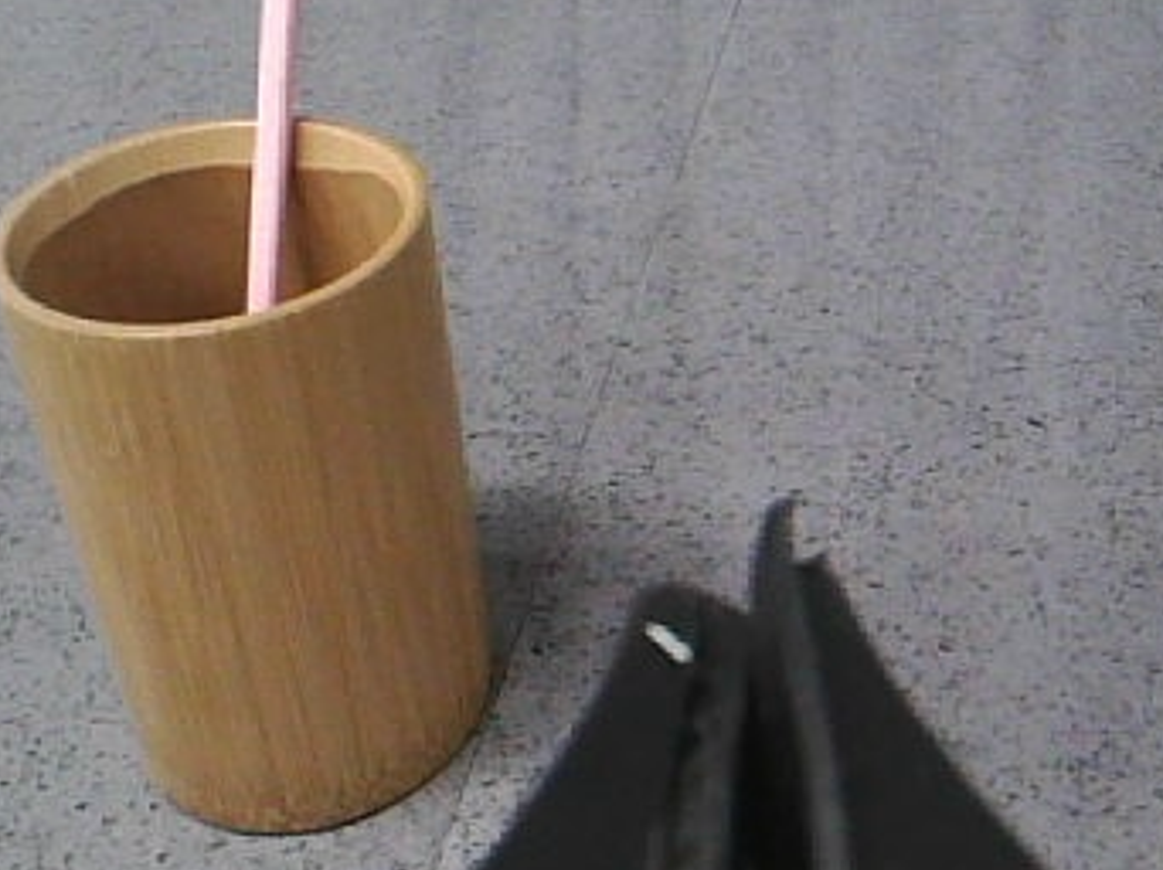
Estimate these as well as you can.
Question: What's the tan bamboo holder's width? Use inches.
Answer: 3.0 in

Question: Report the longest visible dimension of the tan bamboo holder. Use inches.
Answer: 5.9 in

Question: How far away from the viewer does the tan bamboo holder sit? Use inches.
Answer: 12.2 in

